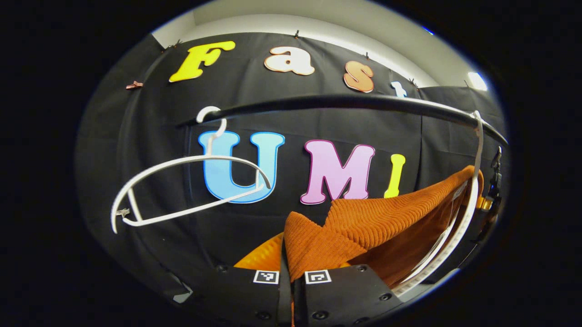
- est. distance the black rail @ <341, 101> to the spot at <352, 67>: 77.9 centimetres.
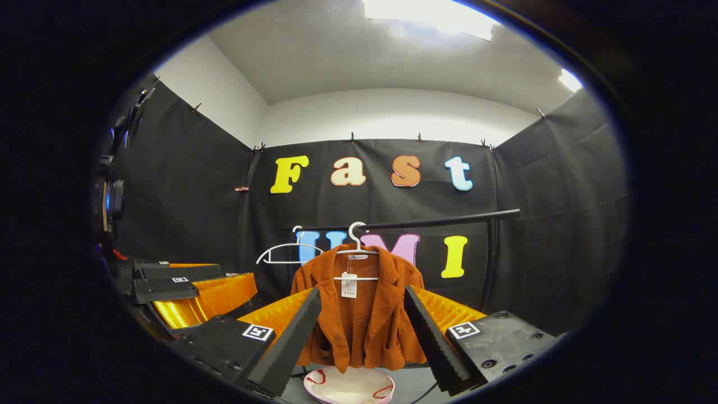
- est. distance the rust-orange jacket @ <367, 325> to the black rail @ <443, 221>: 45.4 centimetres.
